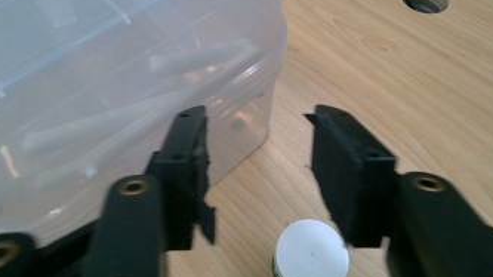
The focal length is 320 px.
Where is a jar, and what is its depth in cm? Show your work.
Position in the image: (310, 255)
Endpoints: (276, 252), (348, 252)
Size in the image = 348 - 276 = 72 px
Physical size: about 3.9 cm
Distance = focal length * physical size / size in the image = 320 * 3.9 / 72 = 17.3 cm
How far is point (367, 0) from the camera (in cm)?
36.4
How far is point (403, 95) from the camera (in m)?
0.293
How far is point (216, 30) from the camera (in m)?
0.154
